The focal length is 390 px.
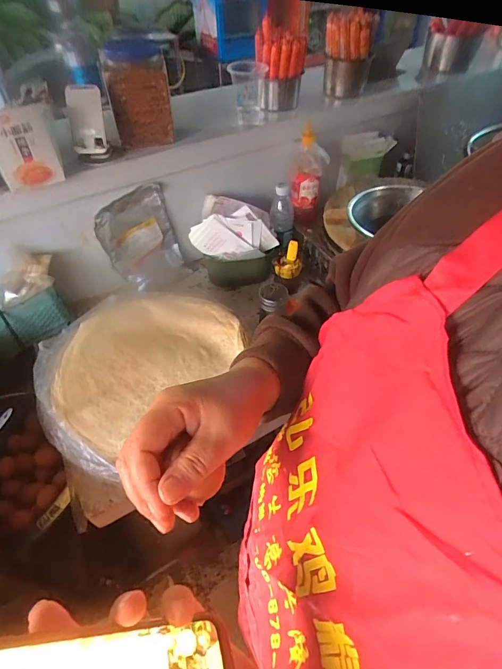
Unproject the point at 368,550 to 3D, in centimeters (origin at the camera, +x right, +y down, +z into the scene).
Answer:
(6.3, 11.5, 20.7)

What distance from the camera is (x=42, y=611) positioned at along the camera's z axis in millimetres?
193

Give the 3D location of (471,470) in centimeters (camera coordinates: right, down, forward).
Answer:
(9.6, 5.9, 16.8)

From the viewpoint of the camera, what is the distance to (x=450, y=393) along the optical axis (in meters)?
0.192

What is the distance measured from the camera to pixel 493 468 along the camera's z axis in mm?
165

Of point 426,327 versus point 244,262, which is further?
point 244,262

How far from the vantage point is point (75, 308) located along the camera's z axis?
3.299 feet

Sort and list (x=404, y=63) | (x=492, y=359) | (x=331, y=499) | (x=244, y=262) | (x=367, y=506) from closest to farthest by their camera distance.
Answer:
(x=492, y=359)
(x=367, y=506)
(x=331, y=499)
(x=244, y=262)
(x=404, y=63)

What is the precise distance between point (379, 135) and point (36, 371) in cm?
107.9

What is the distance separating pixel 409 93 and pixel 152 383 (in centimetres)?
109.3

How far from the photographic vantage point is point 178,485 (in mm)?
233

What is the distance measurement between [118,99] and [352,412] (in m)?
0.850

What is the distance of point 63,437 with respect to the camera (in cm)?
67.8

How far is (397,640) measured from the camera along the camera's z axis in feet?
0.609

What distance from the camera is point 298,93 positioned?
3.309 ft

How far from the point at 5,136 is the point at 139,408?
530 millimetres

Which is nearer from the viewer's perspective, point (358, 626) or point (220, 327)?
point (358, 626)

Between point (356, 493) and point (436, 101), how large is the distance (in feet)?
4.428

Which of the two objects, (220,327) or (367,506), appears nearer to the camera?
(367,506)

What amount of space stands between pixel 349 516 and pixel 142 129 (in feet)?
2.917

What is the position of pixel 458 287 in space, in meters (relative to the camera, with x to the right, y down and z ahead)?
(0.114, -0.026, 0.214)

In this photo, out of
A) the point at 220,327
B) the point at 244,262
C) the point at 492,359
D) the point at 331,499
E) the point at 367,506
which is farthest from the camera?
the point at 244,262

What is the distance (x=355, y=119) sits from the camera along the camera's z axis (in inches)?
41.44
